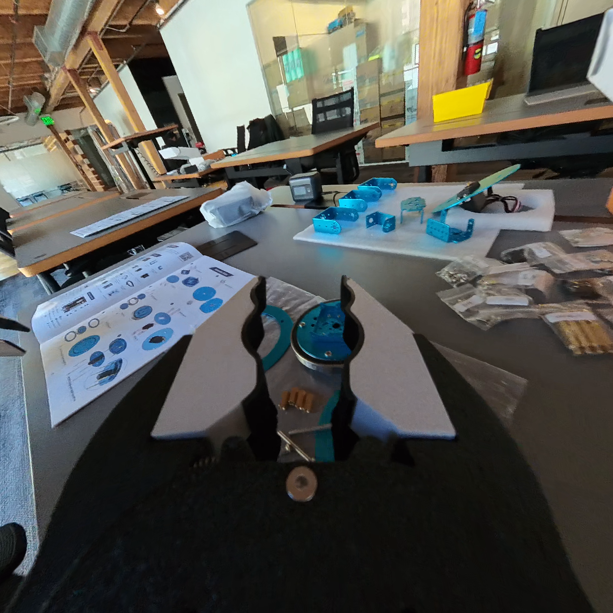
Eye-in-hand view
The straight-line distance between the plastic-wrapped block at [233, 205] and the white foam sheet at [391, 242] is 42.6 centimetres.
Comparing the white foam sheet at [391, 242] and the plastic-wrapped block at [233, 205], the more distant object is the plastic-wrapped block.
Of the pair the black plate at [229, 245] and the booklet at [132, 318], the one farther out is the black plate.
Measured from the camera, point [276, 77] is 438.2 centimetres away.
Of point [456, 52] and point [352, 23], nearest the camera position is point [456, 52].
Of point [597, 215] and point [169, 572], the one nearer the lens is point [169, 572].
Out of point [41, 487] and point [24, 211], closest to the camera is point [41, 487].
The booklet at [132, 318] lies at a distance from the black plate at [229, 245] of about 23.5 centimetres.
